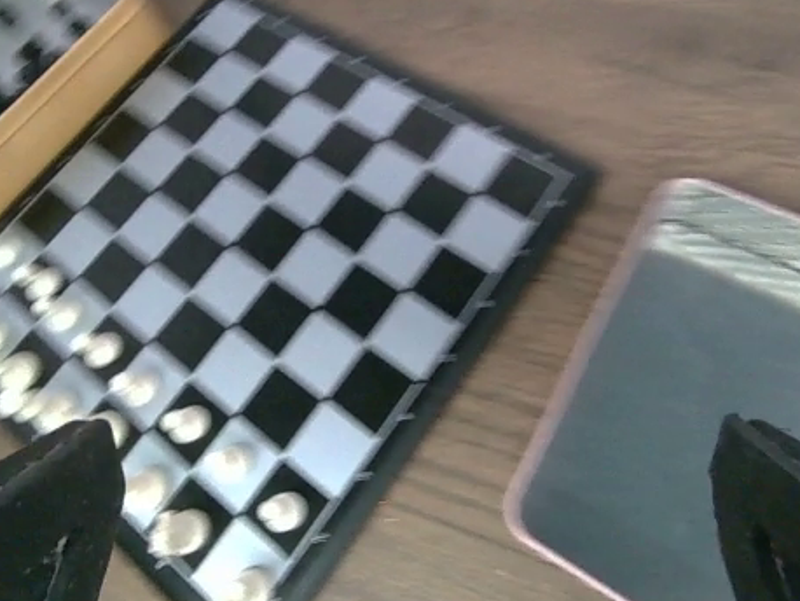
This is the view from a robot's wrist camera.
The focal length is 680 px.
The off-center distance of the white pawn at (187,423) from the gripper centerline is eleven centimetres to the left.
The fingertips would come level with the white pawn at (187,423) after a forward move of eighteen centimetres.
The TCP must translate sideways to align with the black-and-grey chequered board at (304,231), by six centimetres to the left.
Measured along the approach axis, the fingertips are short of the black-and-grey chequered board at (304,231) by twenty-five centimetres.
